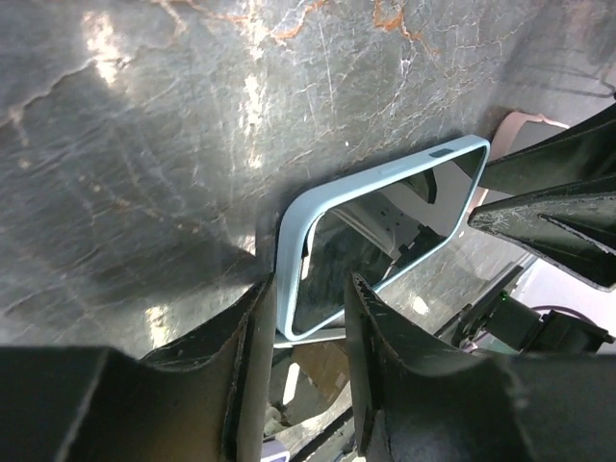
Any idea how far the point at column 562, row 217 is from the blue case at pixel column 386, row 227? 9.6 cm
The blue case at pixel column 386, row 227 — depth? 18.3 cm
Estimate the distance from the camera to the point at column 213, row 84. 9.7 cm
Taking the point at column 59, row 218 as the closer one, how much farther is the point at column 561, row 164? 13.5 cm
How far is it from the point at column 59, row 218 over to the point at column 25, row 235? 0.7 cm
